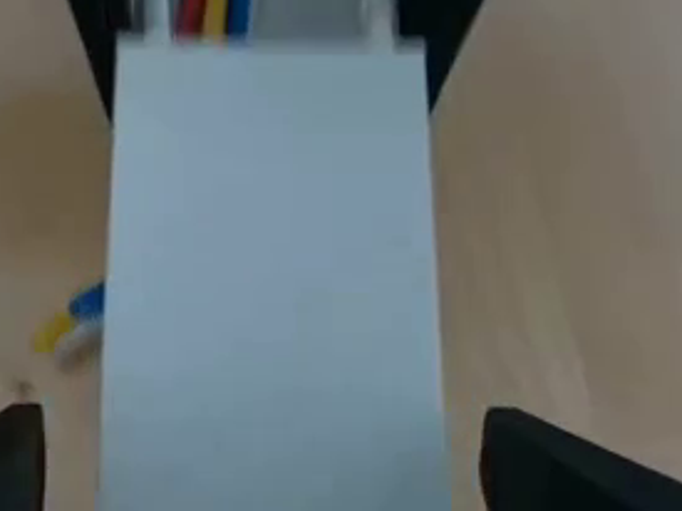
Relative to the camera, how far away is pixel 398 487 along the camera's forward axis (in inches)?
4.72

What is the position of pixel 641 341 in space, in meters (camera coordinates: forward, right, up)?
(0.184, 0.061, -0.018)

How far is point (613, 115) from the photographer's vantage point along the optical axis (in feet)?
0.690

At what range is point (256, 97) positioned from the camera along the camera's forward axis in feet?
0.450

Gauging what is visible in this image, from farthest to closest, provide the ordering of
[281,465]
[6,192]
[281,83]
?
[6,192], [281,83], [281,465]

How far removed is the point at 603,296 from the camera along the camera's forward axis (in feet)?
0.616

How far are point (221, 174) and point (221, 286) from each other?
0.75 inches

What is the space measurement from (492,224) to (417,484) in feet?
0.278

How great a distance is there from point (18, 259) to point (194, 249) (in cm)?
6.8

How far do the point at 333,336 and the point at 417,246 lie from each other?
20mm

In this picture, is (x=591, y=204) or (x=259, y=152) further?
(x=591, y=204)

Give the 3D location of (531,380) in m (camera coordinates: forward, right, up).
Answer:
(0.176, 0.038, -0.026)

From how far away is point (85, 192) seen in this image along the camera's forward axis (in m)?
0.182

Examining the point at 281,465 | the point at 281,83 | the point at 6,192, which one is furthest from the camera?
the point at 6,192

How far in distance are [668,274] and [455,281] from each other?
46 millimetres

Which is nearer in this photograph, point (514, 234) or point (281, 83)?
point (281, 83)

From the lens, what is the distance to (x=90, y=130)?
190 millimetres

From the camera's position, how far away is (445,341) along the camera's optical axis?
0.582ft

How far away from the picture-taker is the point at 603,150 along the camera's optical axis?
20.5cm

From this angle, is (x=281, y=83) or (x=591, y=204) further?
(x=591, y=204)

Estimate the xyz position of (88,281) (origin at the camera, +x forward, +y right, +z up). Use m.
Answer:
(0.172, -0.056, -0.006)

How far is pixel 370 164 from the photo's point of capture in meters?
0.138

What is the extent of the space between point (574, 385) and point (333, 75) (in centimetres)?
8.3
